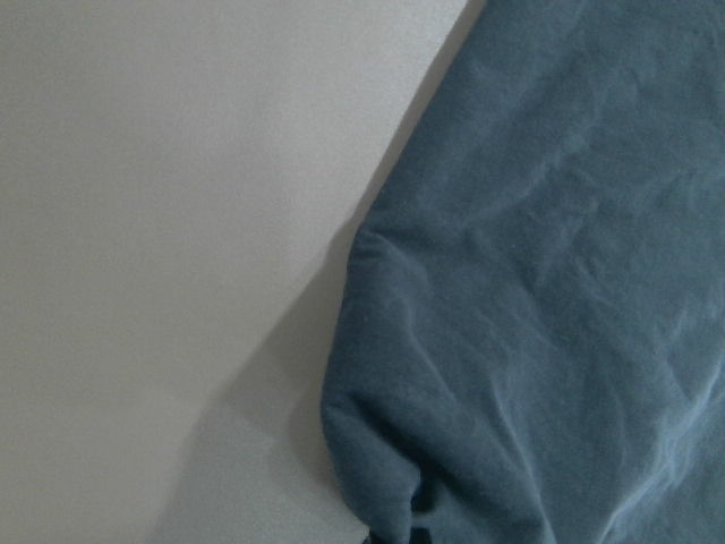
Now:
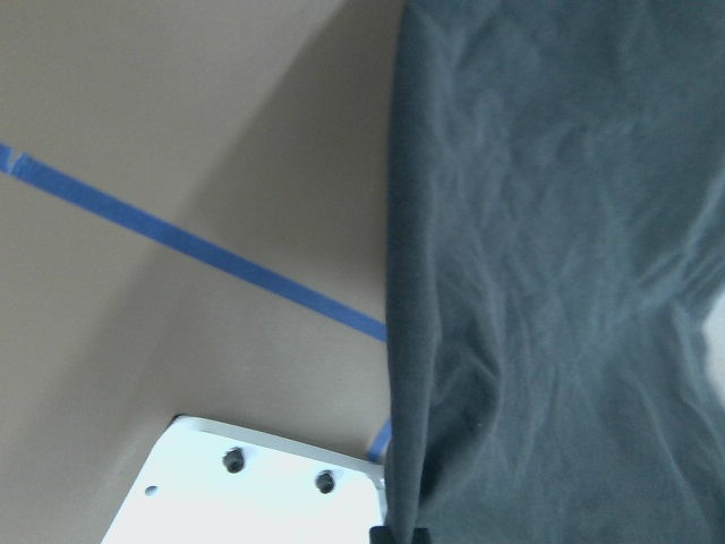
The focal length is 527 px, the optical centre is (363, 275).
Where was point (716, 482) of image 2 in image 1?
out of view
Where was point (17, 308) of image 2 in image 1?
out of view
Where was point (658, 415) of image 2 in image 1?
out of view
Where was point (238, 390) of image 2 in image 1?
out of view
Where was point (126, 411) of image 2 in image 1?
out of view
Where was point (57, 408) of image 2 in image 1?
out of view
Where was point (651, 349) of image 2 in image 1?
out of view
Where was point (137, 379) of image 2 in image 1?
out of view
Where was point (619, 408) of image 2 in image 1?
out of view
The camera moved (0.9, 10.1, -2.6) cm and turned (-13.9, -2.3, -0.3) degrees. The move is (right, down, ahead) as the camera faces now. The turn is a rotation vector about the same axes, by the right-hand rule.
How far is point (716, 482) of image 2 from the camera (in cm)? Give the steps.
Match in image 1: out of view, so can't triangulate
Estimated depth ≈ 33.3 cm
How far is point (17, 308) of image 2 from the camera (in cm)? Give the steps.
Match in image 1: out of view, so can't triangulate
Estimated depth ≈ 21.9 cm
